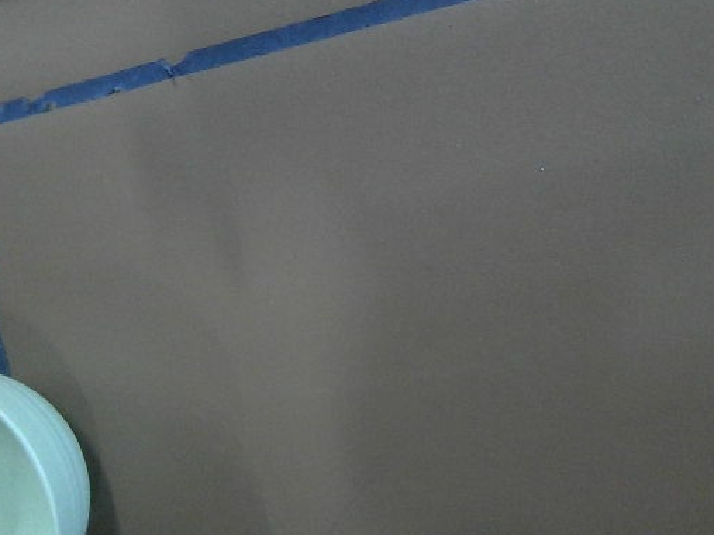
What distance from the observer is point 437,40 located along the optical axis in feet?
0.905

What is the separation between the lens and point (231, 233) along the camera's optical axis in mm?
310

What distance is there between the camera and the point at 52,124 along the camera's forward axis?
325 millimetres

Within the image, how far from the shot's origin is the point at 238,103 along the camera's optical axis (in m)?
0.300

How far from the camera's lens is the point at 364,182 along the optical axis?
11.47 inches

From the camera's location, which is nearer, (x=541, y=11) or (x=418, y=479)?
(x=541, y=11)

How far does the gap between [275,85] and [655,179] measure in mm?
169

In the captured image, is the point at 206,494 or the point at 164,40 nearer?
the point at 164,40

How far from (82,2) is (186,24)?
0.185ft

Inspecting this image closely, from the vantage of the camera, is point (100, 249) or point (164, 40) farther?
point (100, 249)

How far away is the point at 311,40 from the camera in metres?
0.289

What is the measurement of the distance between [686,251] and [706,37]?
3.35 inches

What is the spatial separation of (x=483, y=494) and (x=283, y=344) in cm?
11.5

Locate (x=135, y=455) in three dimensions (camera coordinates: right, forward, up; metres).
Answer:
(-0.113, 0.338, -0.096)

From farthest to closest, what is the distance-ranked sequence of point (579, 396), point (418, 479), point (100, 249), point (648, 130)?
1. point (100, 249)
2. point (418, 479)
3. point (579, 396)
4. point (648, 130)

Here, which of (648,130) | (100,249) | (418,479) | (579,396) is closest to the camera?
(648,130)

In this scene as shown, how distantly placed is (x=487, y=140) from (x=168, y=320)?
0.578ft

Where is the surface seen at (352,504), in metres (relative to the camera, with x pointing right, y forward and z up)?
(-0.002, 0.313, -0.113)

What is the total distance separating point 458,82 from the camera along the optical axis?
0.276 m

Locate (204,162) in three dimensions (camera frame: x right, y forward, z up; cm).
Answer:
(-7.2, 30.8, 5.0)

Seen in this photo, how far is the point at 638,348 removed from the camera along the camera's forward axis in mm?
273

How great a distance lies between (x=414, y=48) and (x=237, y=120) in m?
0.088

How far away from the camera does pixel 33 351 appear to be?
345 millimetres
